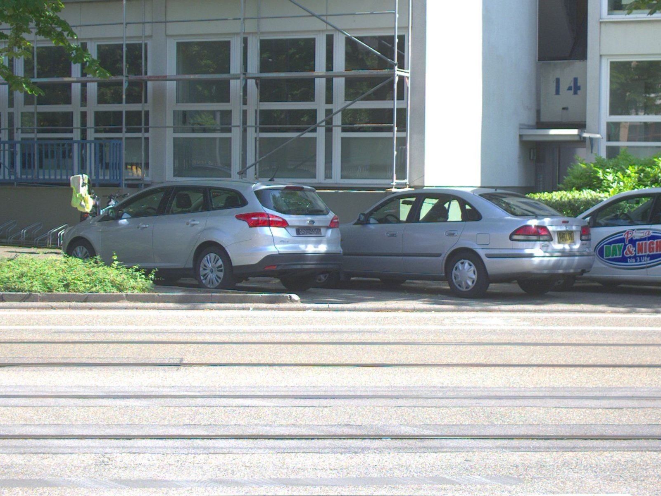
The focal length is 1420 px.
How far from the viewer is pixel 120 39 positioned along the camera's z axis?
94.6 ft

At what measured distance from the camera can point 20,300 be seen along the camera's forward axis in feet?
54.4

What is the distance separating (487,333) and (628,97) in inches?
809

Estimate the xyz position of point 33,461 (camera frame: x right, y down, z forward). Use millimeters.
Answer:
(-1622, 1160, 7716)

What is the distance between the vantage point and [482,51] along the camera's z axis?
28567 millimetres

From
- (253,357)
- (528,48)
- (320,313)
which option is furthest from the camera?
(528,48)

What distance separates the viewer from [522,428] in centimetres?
875

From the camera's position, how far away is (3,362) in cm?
1157

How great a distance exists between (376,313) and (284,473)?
29.5 feet

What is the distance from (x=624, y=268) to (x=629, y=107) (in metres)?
15.0

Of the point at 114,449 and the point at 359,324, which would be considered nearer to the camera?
the point at 114,449

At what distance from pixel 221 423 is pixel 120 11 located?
69.0ft

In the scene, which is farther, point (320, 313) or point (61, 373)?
point (320, 313)

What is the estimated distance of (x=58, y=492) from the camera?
282 inches

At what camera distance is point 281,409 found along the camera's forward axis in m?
9.37

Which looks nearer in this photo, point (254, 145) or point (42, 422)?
point (42, 422)

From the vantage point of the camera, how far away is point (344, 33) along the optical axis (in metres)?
26.9

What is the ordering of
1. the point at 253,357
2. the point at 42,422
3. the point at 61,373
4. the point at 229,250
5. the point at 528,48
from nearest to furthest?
the point at 42,422 < the point at 61,373 < the point at 253,357 < the point at 229,250 < the point at 528,48

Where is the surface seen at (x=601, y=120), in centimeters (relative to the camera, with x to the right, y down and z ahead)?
(612, -284, 3199)

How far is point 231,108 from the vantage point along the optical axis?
1101 inches

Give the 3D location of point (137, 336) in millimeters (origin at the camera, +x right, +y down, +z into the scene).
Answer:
(-1878, 853, 13759)

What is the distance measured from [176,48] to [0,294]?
40.4 feet

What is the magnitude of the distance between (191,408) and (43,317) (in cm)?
678
